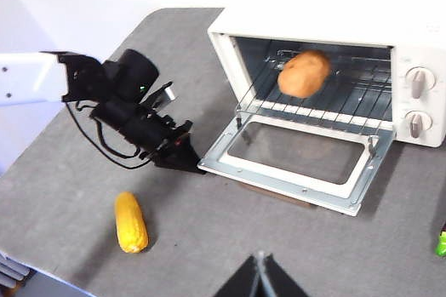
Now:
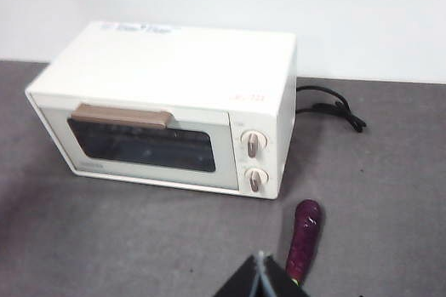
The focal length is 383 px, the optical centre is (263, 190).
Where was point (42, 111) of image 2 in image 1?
[221, 50]
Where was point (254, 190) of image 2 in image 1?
[414, 136]
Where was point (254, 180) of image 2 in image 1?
[415, 125]
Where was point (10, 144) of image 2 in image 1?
[193, 85]
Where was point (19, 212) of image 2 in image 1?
[198, 144]
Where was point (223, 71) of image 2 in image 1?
[395, 1]
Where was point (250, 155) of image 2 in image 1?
[414, 96]
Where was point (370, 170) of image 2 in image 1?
out of view
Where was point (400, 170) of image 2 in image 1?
out of view
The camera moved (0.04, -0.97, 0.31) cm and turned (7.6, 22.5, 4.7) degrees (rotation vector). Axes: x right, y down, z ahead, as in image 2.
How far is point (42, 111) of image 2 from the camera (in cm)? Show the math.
Match in image 1: (221, 50)
Lens distortion: small
With the camera's turn undone = (221, 50) rotated by (-7.6, -22.5, -4.7) degrees = (47, 102)
Disparity in y = 102 − 111 = -9 px, too small to triangulate
Estimated depth ≈ 57.5 cm
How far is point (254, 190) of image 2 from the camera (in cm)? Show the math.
Match in image 1: (414, 136)
Lens distortion: small
With the camera's turn undone = (414, 136) rotated by (-7.6, -22.5, -4.7) degrees = (253, 184)
Disparity in y = 184 − 190 = -6 px, too small to triangulate
Estimated depth ≈ 58.9 cm
